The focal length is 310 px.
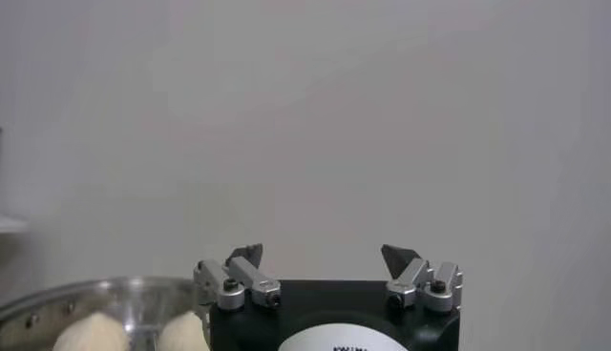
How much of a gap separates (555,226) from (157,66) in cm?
89.0

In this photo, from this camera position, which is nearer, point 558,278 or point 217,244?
point 558,278

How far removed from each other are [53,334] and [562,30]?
0.89 metres

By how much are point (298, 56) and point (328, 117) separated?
152 millimetres

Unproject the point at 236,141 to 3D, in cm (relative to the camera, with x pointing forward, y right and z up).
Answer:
(67.5, -15.7, 7.6)

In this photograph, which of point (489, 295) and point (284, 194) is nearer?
point (489, 295)

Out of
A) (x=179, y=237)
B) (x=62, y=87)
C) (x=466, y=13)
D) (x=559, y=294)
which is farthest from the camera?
(x=62, y=87)

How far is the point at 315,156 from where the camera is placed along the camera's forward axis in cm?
62.1

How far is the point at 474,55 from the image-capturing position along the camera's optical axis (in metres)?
0.56

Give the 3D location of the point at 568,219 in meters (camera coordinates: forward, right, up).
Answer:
(0.503, 0.421, -0.070)

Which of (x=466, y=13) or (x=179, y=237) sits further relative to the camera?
(x=179, y=237)

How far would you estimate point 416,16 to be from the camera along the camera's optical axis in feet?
1.94

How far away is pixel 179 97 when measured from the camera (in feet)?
2.40

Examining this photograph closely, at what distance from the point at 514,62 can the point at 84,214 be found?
99.2 cm

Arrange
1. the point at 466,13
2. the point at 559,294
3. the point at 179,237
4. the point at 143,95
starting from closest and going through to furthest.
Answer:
the point at 559,294 → the point at 466,13 → the point at 179,237 → the point at 143,95

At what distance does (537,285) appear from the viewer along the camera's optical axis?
0.51 metres

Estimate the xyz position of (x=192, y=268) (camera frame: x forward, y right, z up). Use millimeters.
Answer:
(669, -251, -197)

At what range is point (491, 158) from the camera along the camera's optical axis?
535 millimetres

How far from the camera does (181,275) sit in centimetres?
67.5

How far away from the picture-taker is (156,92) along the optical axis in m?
0.75

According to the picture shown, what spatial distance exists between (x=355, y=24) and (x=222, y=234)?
1.672ft

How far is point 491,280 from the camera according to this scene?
0.52 metres

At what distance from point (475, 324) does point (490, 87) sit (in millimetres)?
408
